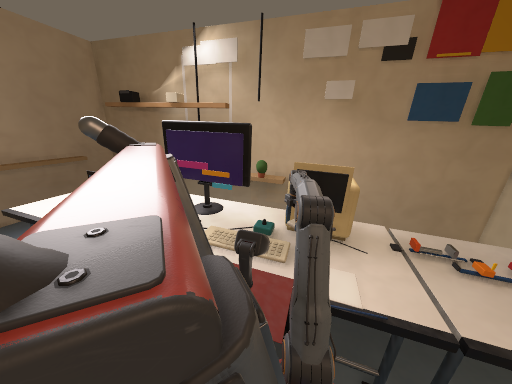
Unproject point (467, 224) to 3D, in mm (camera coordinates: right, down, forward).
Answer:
(2866, 440, 2589)

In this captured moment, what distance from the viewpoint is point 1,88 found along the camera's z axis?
2716mm

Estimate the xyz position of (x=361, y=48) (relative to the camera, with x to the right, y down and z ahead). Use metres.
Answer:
(1.324, -1.801, 2.398)

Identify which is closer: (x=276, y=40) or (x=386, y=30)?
(x=386, y=30)

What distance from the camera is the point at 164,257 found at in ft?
0.197

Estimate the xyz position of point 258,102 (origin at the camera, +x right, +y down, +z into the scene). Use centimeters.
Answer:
(3.9, -139.7, 298.1)

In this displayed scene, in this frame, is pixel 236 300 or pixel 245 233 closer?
pixel 236 300

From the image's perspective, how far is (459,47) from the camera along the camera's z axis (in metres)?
2.090

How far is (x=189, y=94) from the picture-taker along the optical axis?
3.305 m

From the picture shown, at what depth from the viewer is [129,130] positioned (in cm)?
395.6

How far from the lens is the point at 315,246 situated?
1.741 ft

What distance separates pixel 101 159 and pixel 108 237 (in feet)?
17.159

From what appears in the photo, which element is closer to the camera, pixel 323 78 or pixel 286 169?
pixel 323 78

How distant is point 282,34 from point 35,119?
4066mm

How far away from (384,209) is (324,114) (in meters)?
1.671

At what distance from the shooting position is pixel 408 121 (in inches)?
96.99

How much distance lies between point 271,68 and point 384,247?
8.842 ft

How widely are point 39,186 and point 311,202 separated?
4.671 metres

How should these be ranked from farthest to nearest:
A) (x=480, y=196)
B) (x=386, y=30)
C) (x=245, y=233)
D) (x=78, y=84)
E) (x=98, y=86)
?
(x=98, y=86) → (x=78, y=84) → (x=480, y=196) → (x=386, y=30) → (x=245, y=233)

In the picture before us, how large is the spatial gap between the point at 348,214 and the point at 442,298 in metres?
0.650

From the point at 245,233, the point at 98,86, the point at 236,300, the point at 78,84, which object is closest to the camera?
the point at 236,300

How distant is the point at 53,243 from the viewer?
6.3 cm

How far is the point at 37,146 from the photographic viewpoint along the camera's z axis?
3.142 metres
